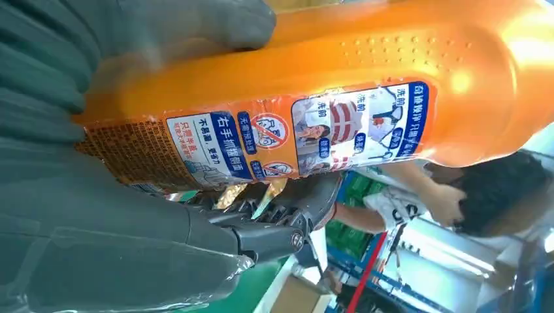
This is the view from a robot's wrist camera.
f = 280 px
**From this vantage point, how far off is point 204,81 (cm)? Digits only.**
10.5

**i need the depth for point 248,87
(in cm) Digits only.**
10.4

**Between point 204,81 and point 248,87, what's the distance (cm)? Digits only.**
1.7

